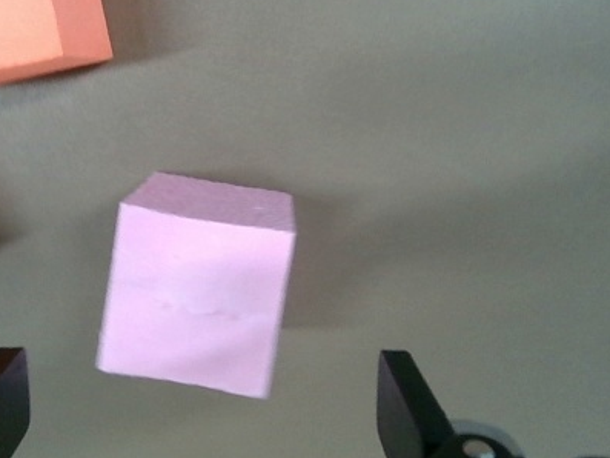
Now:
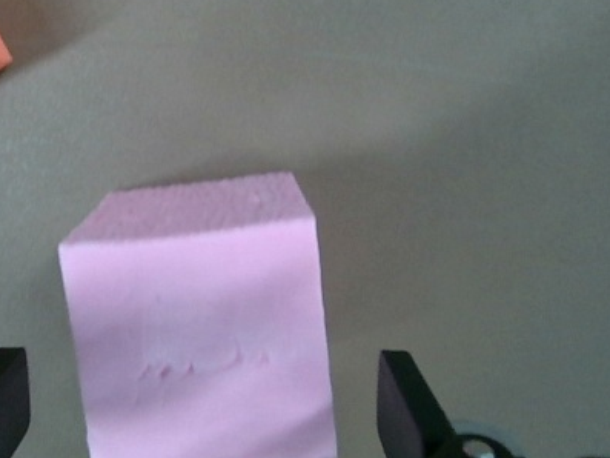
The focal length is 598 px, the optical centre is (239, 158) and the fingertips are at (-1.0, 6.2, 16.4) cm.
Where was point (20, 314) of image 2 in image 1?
[65, 240]
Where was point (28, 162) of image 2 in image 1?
[102, 133]
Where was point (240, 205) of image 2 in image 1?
[247, 209]
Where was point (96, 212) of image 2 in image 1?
[145, 185]
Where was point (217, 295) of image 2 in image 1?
[214, 265]
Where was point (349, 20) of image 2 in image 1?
[364, 97]
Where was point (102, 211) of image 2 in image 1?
[150, 185]
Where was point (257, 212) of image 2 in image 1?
[257, 218]
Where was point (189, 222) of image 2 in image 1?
[210, 211]
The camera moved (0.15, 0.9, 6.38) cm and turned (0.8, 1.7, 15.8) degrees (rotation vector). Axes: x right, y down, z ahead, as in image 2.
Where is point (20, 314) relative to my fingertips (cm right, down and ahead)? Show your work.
Same point in image 1: (65, 240)
Lens distortion: small
Without the rotation = (65, 240) rotated by (-0.8, -1.7, -15.8) degrees = (76, 296)
Disparity in x = 76 - 20 = 56 px
Pixels from centre = 76 - 239 = -163 px
Depth = (focal length · move right - pixels from centre · move ahead) / disparity = (598 · 0.15 - (-163) · 6.38) / 56 = (89.7 - (-1039.94)) / 56 = 1129.64 / 56 = 20.2 cm
Right of the camera = (x - centre x) · depth / focal length = (20 - 239) · 20.2 / 598 = -7.4 cm
Down from the camera = (y - centre y) · depth / focal length = (314 - 158) · 20.2 / 598 = 5.3 cm
From the fingertips = (right, down, depth) - fingertips = (-7.4, 5.3, 20.2) - (-1.0, 6.2, 16.4) = (-6.4, -0.9, 3.8) cm
Would closing now pinch that exact spot? no
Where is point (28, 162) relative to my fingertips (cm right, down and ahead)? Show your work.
Same point in image 1: (102, 133)
Lens distortion: small
Without the rotation = (102, 133) rotated by (-0.8, -1.7, -15.8) degrees = (83, 182)
Disparity in x = 83 - 28 = 55 px
Pixels from centre = 83 - 239 = -156 px
Depth = (focal length · move right - pixels from centre · move ahead) / disparity = (598 · 0.15 - (-156) · 6.38) / 55 = (89.7 - (-995.28)) / 55 = 1084.98 / 55 = 19.7 cm
Right of the camera = (x - centre x) · depth / focal length = (28 - 239) · 19.7 / 598 = -7.0 cm
Down from the camera = (y - centre y) · depth / focal length = (162 - 158) · 19.7 / 598 = 0.1 cm
From the fingertips = (right, down, depth) - fingertips = (-7.0, 0.1, 19.7) - (-1.0, 6.2, 16.4) = (-6.0, -6.1, 3.3) cm
Would closing now pinch that exact spot? no
